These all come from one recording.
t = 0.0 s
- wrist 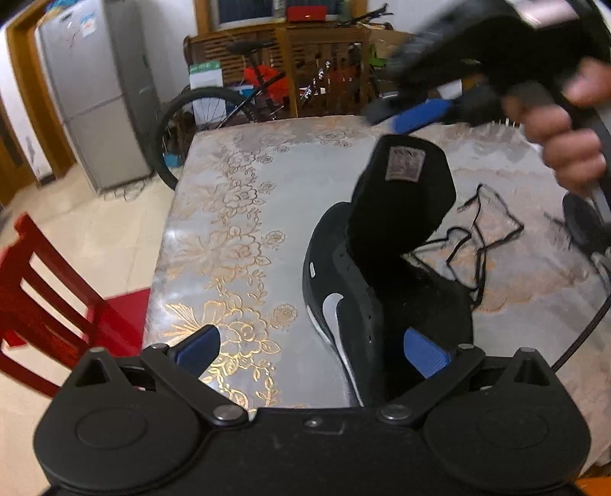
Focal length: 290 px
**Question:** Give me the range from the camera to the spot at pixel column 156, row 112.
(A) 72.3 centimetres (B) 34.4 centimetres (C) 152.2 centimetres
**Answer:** (C)

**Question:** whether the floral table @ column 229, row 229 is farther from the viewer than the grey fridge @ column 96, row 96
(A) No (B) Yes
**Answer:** (A)

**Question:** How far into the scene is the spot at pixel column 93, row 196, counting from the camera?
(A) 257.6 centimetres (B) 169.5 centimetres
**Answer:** (B)

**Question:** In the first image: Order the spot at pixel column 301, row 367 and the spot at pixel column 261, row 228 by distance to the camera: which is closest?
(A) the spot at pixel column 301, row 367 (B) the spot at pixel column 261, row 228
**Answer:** (A)

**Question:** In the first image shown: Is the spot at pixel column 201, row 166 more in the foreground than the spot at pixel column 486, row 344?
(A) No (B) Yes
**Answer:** (A)

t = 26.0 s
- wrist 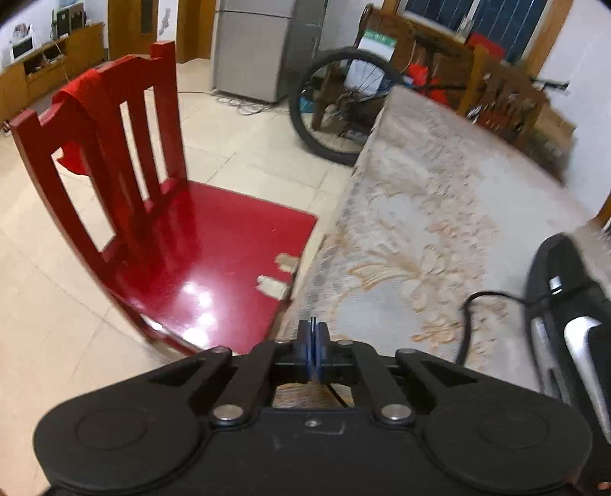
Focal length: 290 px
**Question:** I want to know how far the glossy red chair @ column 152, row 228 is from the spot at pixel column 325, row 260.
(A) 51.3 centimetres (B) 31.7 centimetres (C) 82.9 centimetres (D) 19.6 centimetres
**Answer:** (A)

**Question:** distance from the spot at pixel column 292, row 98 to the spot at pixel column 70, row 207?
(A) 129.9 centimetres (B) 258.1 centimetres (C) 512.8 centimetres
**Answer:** (A)

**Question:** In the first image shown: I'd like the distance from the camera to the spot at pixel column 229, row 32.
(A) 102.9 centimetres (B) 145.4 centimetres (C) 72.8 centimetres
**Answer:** (B)

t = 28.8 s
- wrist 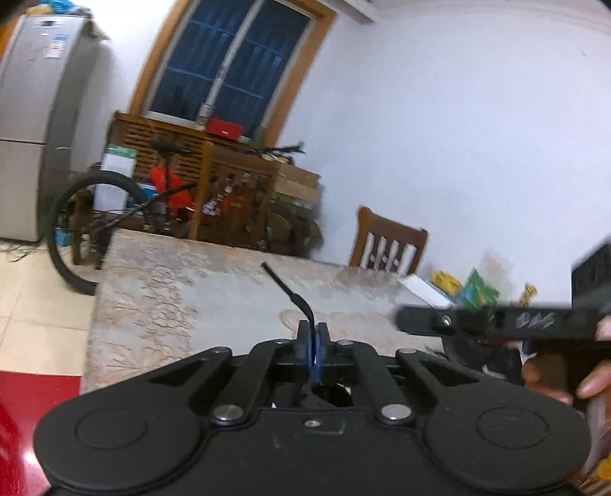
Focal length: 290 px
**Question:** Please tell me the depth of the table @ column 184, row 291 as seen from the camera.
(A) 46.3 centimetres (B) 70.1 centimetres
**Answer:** (A)

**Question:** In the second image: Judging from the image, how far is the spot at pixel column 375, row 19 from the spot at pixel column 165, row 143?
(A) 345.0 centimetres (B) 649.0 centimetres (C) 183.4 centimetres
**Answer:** (C)

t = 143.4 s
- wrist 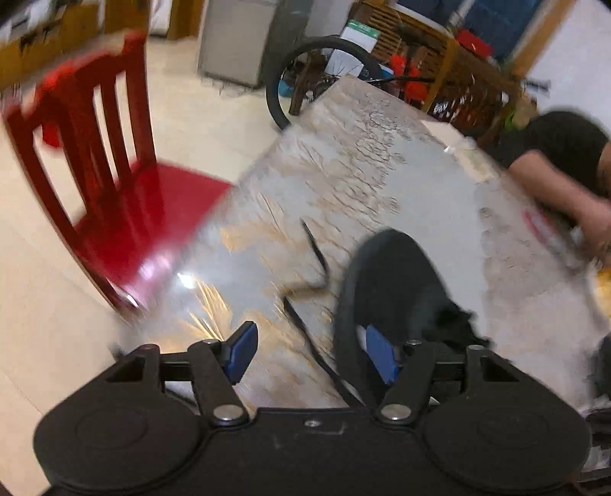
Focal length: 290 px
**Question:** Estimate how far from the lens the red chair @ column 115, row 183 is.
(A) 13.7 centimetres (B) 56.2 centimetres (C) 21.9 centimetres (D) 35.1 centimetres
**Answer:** (B)

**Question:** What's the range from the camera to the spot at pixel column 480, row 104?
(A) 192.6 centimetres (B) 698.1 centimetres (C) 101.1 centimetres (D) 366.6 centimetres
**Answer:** (C)

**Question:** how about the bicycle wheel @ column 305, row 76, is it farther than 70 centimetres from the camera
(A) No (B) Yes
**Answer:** (B)

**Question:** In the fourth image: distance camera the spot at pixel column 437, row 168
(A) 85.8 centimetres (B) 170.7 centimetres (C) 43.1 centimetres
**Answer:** (C)

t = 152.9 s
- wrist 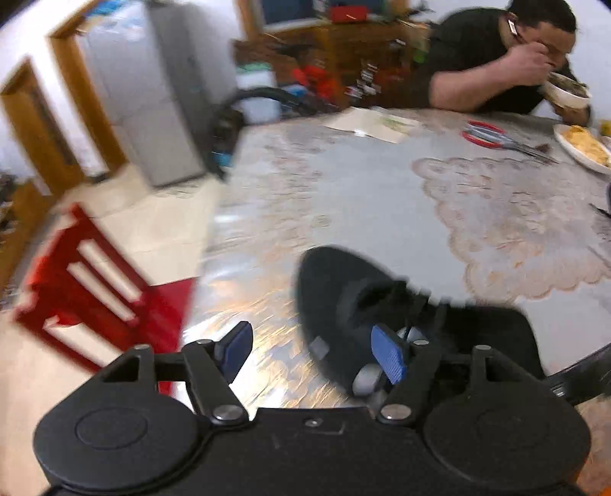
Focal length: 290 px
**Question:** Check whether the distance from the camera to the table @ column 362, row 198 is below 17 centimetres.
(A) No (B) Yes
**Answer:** (A)

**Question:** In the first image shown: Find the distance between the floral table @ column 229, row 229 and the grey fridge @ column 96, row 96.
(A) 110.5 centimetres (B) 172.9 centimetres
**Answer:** (B)

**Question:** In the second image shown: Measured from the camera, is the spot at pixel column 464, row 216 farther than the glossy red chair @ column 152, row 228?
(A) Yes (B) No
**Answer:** (B)

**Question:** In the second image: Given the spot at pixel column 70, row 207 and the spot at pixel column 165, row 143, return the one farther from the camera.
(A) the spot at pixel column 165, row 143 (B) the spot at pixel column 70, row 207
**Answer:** (A)

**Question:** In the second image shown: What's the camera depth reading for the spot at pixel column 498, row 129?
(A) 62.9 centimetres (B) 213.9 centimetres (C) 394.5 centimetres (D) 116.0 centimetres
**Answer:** (D)

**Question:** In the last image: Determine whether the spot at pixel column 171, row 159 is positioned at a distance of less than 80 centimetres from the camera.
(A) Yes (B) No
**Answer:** (B)

